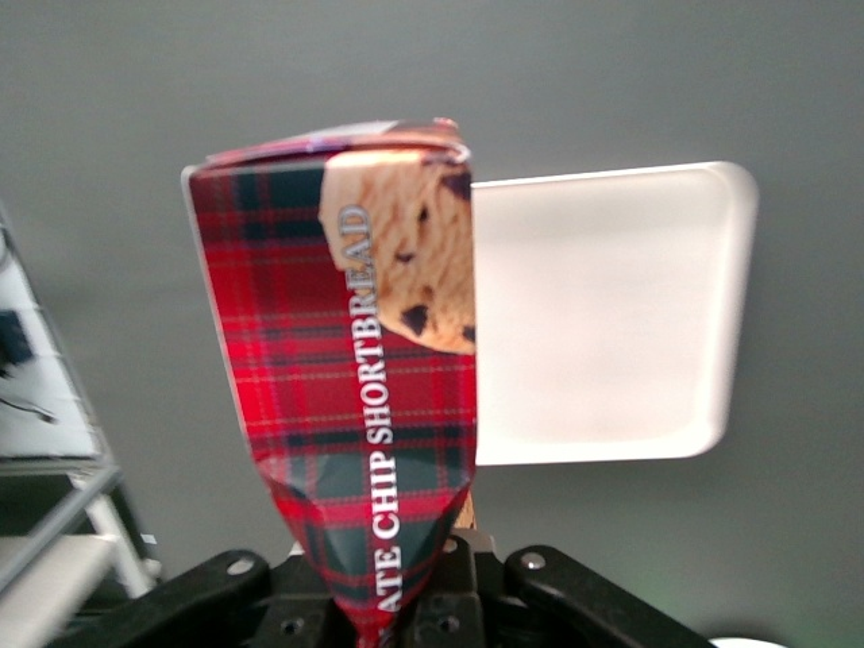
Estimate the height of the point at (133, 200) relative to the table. 0.0 cm.
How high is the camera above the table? 41.2 cm.
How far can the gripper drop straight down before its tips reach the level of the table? 28.5 cm.
